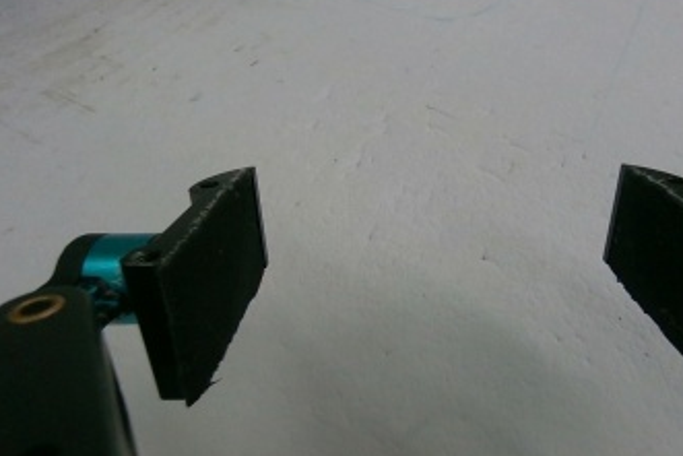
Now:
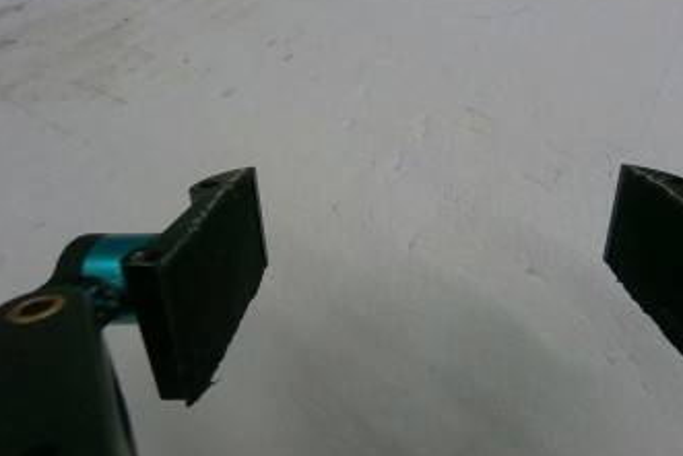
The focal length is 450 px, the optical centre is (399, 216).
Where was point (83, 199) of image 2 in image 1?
[52, 203]
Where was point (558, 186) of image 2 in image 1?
[512, 177]
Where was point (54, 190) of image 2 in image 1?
[24, 197]
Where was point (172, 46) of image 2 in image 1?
[141, 55]
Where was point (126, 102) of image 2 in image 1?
[96, 110]
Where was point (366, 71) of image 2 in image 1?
[330, 73]
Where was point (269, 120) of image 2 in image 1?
[235, 123]
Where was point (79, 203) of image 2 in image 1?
[48, 208]
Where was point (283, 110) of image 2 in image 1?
[249, 113]
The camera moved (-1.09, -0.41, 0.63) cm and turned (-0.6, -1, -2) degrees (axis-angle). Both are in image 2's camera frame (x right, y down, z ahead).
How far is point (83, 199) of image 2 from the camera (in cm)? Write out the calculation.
Match in image 1: (52, 203)
Lens distortion: small
Without the rotation = (52, 203) rotated by (0.6, 1, 2) degrees = (65, 187)
Disparity in x = 65 - 83 = -18 px
Pixels from centre = 65 - 399 = -334 px
Depth = (focal length * move right - pixels from centre * move ahead) / disparity = (450 * (-1.09) - (-334) * 0.63) / (-18) = (-490.5 - (-210.42)) / (-18) = -280.08 / (-18) = 15.6 cm
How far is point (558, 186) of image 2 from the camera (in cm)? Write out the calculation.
Match in image 1: (512, 177)
Lens distortion: small
Without the rotation = (512, 177) rotated by (0.6, 1, 2) degrees = (522, 176)
Disparity in x = 522 - 558 = -36 px
Pixels from centre = 522 - 399 = 123 px
Depth = (focal length * move right - pixels from centre * move ahead) / disparity = (450 * (-1.09) - 123 * 0.63) / (-36) = (-490.5 - 77.49) / (-36) = -567.99 / (-36) = 15.8 cm
